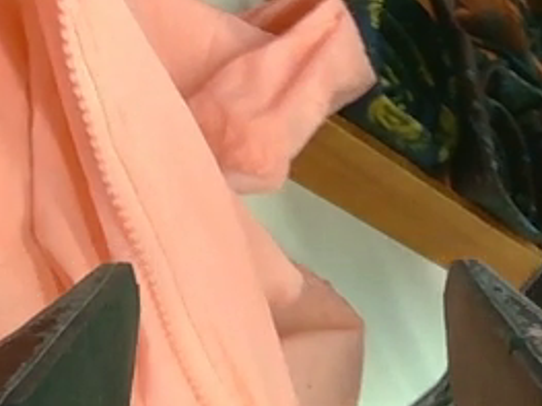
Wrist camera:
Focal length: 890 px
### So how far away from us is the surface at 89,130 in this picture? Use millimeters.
Depth: 222 millimetres.

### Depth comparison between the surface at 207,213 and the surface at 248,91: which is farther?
It's the surface at 248,91.

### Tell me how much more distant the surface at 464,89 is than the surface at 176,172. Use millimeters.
By about 143 millimetres.

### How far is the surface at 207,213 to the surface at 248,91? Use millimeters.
My estimate is 72 millimetres.

